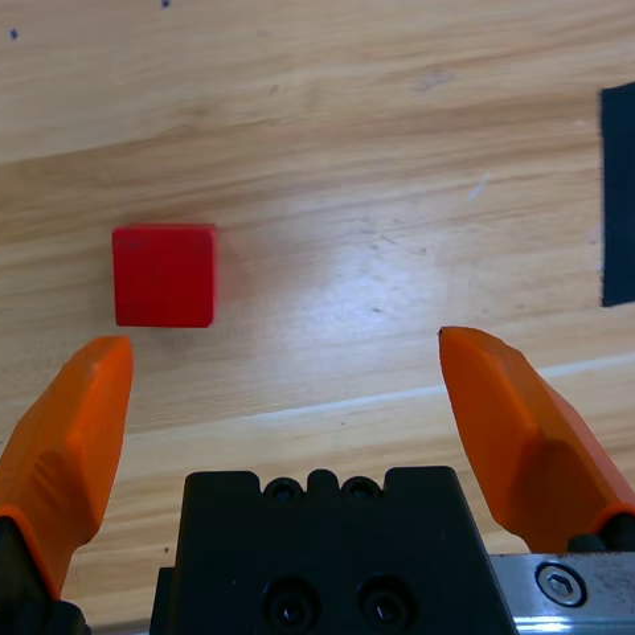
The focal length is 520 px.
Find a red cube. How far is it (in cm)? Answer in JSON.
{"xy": [166, 274], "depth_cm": 20.8}
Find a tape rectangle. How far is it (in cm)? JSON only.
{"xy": [623, 199], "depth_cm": 24.7}
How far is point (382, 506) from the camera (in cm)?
7.5
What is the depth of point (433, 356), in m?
0.262
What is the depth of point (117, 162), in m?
0.237
